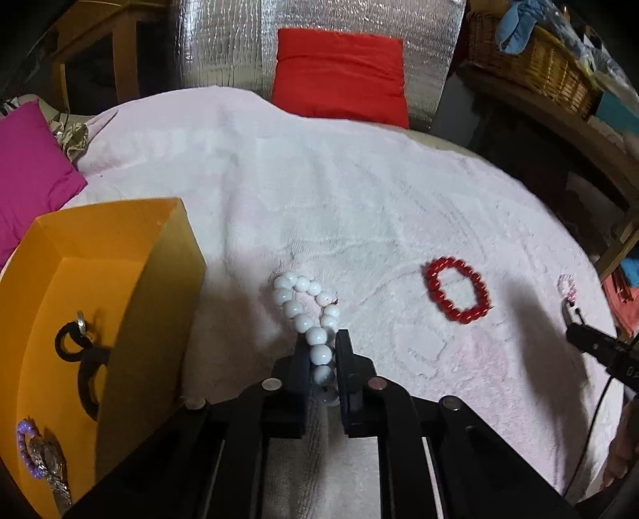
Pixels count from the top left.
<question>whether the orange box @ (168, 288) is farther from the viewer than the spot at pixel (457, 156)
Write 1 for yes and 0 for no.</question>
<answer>0</answer>
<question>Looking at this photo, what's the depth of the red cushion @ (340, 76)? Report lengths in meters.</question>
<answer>About 0.519 meters</answer>
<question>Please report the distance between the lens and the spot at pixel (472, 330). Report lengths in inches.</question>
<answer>About 5.9 inches</answer>
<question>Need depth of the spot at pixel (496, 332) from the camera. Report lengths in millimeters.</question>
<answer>About 151 millimeters</answer>
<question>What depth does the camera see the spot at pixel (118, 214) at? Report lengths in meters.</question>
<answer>About 0.119 meters</answer>
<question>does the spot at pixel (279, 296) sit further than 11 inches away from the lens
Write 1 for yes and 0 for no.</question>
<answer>0</answer>
